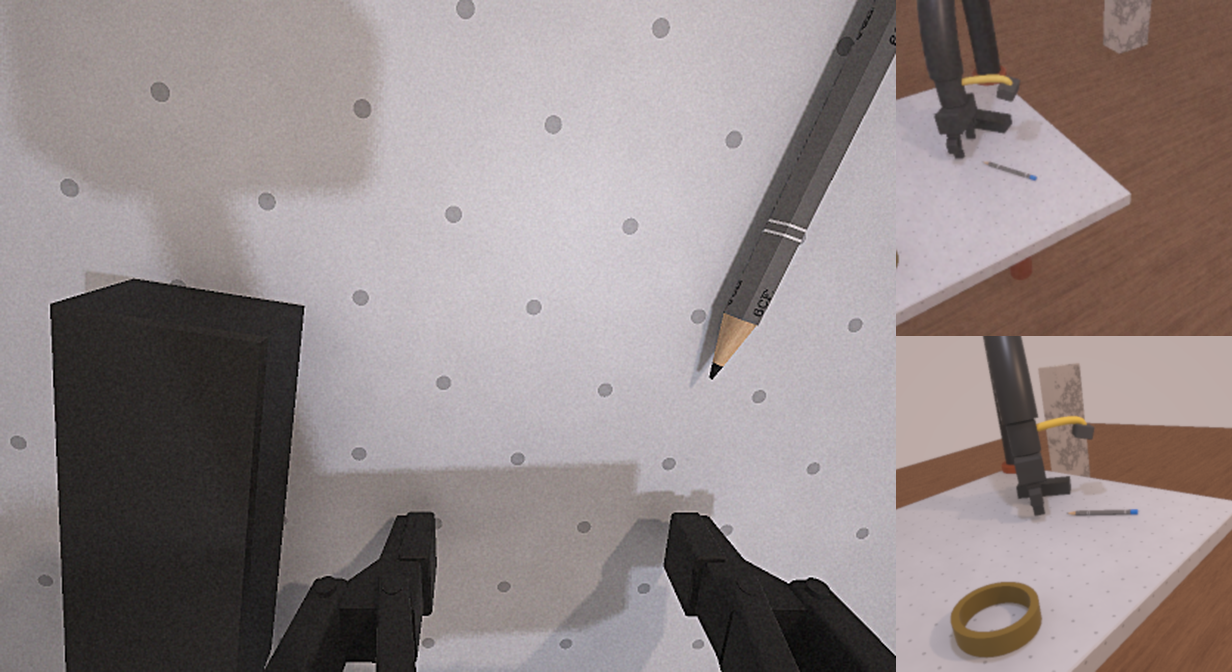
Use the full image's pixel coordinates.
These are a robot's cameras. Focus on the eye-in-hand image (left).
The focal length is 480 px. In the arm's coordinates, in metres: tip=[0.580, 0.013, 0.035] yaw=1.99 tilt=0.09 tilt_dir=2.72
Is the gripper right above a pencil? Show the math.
Pencil: at (824, 151)
Spot straight below the gripper: (545, 523)
Error right in the image: about 0.058 m
Error up in the image: about 0.103 m
Image right, in the arm's axes = (cos(yaw), sin(yaw)) = (cos(1.99), sin(1.99)) = (-0.407, 0.913)
Image up, in the arm's axes = (-sin(yaw), cos(yaw)) = (-0.913, -0.407)
Move = error right * image right + error up * image up = 0.058 * (-0.407, 0.913) + 0.103 * (-0.913, -0.407) = (-0.118, 0.011) m
Goal = tip + move = (0.580, 0.013) + (-0.118, 0.011) = (0.462, 0.024) m
Distance to move = sqrt((-0.118)^2 + 0.011^2) = 0.119 m
Lined up (within 0.02 m)? 0.119 >= 0.02, so no
